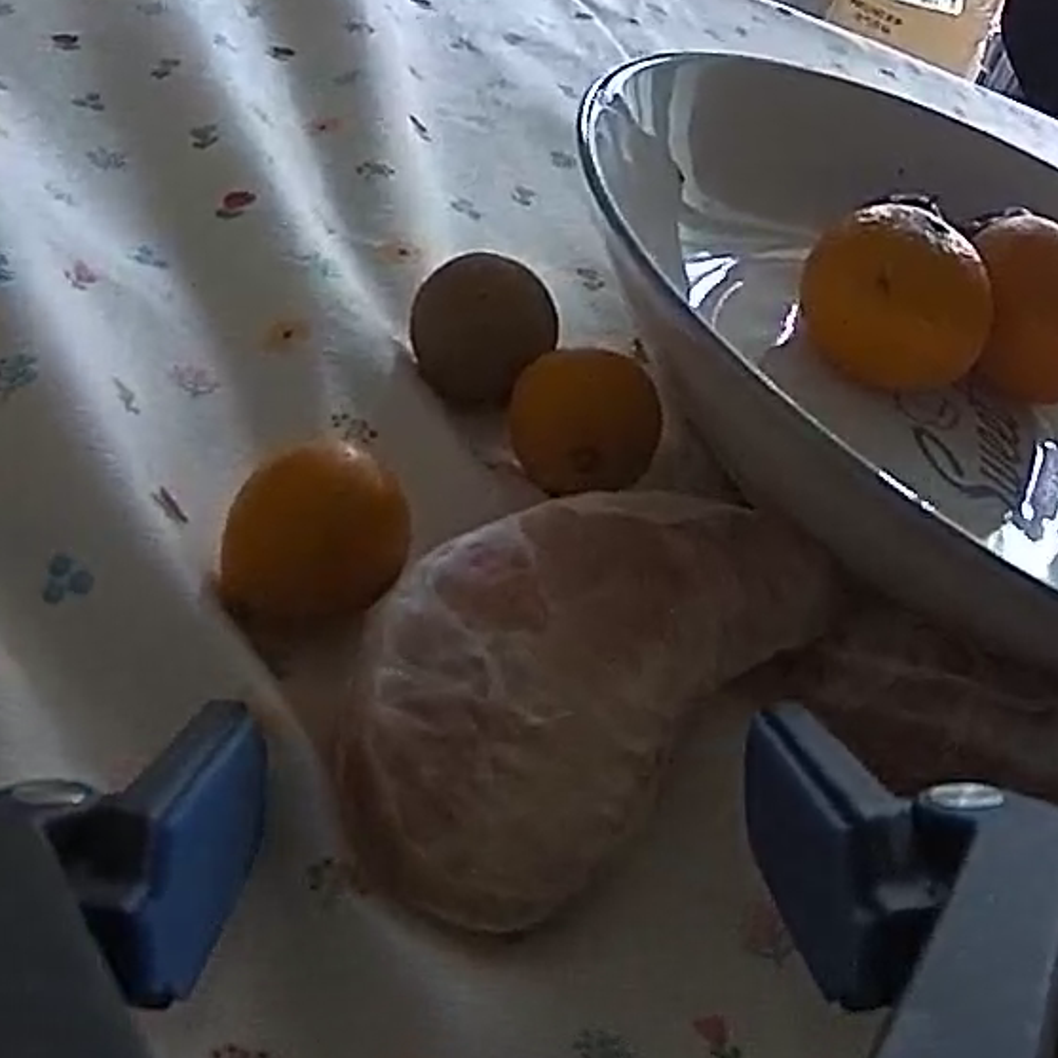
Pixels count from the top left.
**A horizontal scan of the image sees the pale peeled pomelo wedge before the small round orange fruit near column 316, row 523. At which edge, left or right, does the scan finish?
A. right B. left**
B.

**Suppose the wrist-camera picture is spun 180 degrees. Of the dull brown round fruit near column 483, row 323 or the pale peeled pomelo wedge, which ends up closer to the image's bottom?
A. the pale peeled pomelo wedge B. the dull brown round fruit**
B.

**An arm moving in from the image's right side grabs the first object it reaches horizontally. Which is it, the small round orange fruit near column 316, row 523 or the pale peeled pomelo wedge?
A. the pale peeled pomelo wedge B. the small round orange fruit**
A.

